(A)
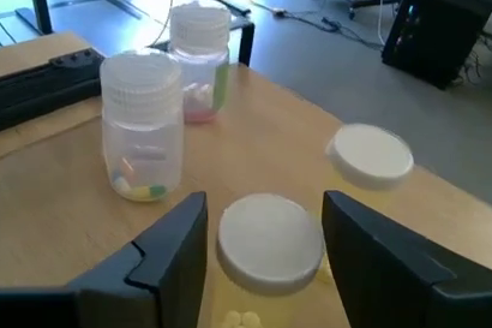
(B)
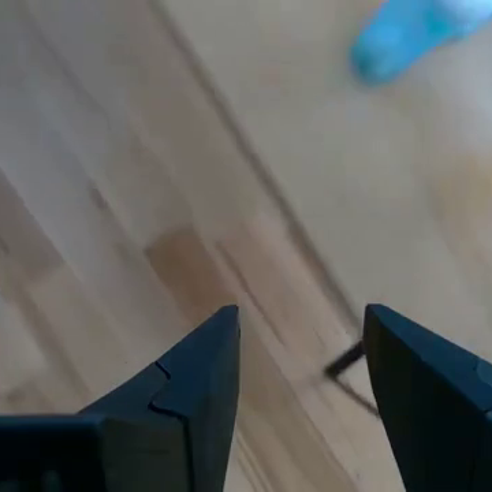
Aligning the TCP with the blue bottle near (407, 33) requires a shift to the right.
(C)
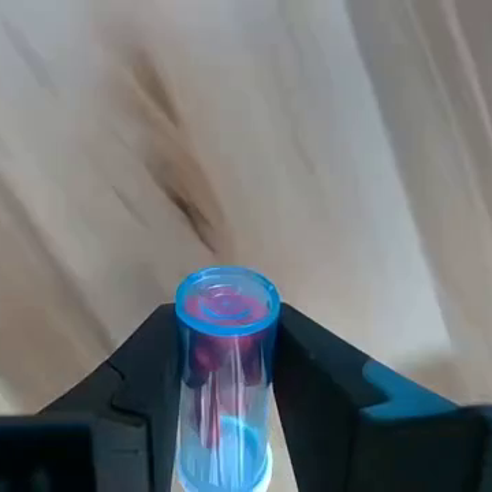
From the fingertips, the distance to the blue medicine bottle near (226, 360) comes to 2 cm.
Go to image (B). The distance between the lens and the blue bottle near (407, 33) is 15 cm.
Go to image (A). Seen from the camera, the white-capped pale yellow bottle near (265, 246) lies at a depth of 9 cm.
